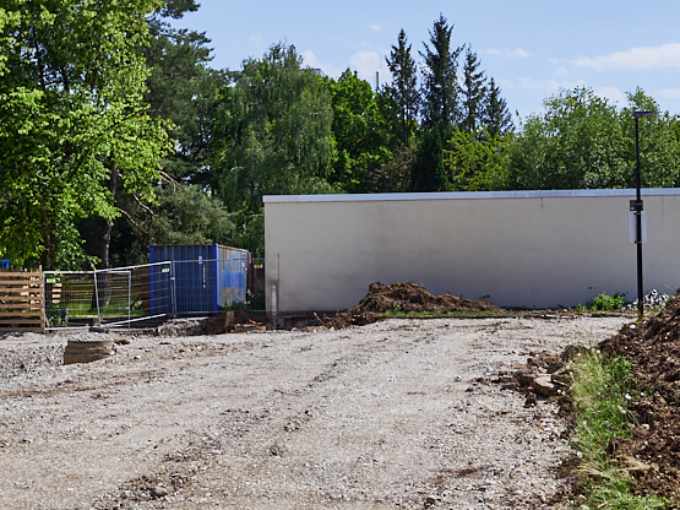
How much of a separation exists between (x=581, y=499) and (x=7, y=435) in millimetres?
5363

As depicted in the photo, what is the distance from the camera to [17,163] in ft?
71.4

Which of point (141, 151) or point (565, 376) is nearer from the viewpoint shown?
point (565, 376)

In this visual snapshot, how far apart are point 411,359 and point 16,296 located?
12.0m

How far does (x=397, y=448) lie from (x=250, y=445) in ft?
4.01

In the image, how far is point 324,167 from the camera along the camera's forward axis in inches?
1787

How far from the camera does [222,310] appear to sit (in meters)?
26.6

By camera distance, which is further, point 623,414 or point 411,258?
point 411,258

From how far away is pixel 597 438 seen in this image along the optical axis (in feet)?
21.5

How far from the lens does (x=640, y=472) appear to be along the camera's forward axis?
5364 mm

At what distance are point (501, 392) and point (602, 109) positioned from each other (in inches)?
1454

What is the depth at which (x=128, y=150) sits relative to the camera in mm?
23075

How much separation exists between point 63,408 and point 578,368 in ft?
18.3

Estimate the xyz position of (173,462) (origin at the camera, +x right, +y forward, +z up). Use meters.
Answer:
(-1.25, 6.84, -1.58)

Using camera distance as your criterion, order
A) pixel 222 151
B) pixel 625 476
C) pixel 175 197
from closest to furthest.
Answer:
pixel 625 476, pixel 175 197, pixel 222 151

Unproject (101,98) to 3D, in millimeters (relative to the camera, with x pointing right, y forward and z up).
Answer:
(-6123, 24039, 3994)

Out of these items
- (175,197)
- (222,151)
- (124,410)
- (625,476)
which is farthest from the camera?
(222,151)

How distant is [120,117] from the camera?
76.8 feet

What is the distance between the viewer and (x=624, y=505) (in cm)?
478

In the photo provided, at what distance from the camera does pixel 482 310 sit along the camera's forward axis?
908 inches

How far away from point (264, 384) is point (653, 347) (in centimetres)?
454

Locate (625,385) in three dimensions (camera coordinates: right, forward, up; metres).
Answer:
(2.64, 8.11, -1.21)

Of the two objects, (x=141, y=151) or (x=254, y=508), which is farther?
(x=141, y=151)
